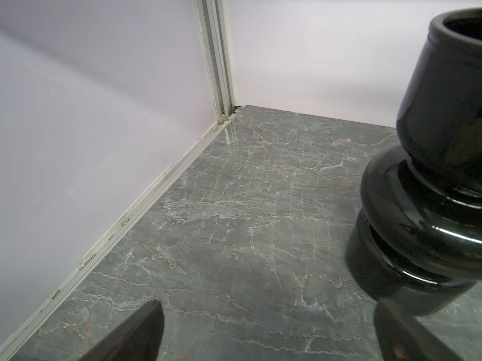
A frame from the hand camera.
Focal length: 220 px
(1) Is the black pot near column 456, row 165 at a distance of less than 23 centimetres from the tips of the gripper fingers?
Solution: Yes
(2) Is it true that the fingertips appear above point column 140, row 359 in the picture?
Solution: Yes
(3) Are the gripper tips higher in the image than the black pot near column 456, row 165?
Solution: No
